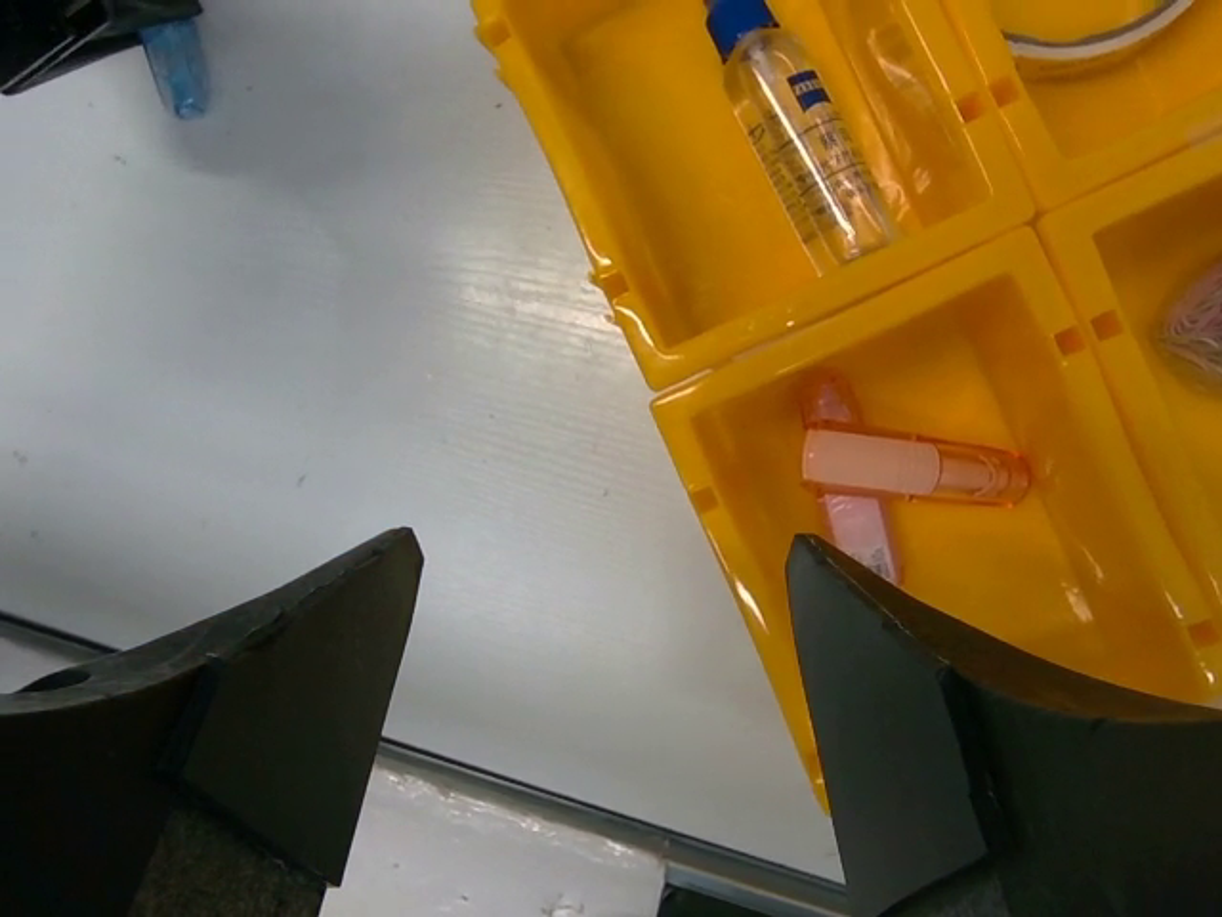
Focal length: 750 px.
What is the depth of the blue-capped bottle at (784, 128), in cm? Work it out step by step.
Real size ≈ 2.9 cm
Edges: (753, 145), (831, 105)
Size in the image = √((831 − 753)² + (145 − 105)²) = 88 px
Depth = focal length × real size ÷ size in the image = 750 × 2.9 ÷ 88 = 24.7 cm
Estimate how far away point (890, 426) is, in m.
0.284
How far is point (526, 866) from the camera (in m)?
0.334
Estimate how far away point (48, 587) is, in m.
0.383
